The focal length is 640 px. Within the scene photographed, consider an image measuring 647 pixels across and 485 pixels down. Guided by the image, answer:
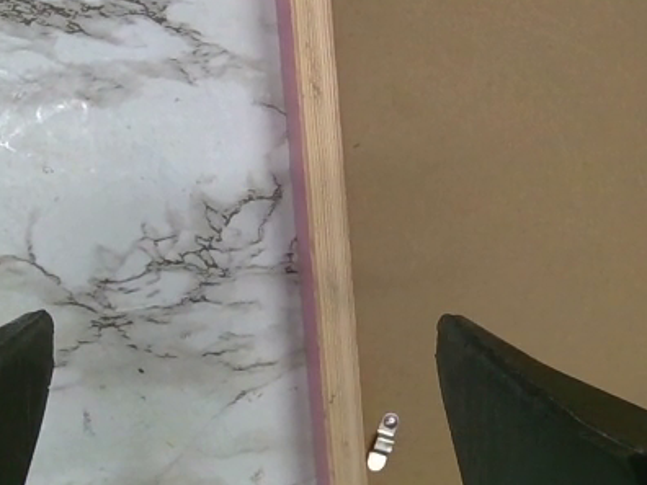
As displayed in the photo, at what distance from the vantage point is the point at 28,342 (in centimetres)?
12.8

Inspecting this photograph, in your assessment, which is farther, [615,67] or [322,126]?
[615,67]

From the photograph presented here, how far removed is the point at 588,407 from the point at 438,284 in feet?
0.557

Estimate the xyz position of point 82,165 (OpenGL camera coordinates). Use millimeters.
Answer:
(-87, 28, -226)

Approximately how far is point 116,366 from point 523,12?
0.694 ft

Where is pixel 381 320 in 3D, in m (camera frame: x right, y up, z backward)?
(0.023, -0.031, -0.257)

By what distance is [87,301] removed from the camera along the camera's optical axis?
9.12 inches

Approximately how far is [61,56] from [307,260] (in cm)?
11.5

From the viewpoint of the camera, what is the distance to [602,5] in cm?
27.1

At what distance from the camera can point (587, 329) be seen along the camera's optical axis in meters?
0.287

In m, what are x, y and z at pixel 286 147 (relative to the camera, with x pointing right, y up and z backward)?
(-0.015, 0.037, -0.248)

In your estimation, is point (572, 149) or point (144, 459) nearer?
point (144, 459)

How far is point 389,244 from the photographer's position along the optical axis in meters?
0.254

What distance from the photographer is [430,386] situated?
267mm

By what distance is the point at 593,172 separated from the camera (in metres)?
0.279

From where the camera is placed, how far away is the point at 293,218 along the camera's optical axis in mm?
252

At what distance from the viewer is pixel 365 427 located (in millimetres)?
260

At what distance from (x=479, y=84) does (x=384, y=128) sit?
0.044 meters

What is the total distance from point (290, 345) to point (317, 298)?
0.030 m

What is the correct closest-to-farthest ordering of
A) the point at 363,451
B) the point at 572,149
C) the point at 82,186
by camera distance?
the point at 82,186
the point at 363,451
the point at 572,149

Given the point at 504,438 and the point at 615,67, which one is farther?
the point at 615,67

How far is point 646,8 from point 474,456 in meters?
0.232

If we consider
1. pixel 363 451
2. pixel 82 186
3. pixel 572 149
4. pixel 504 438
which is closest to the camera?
pixel 504 438
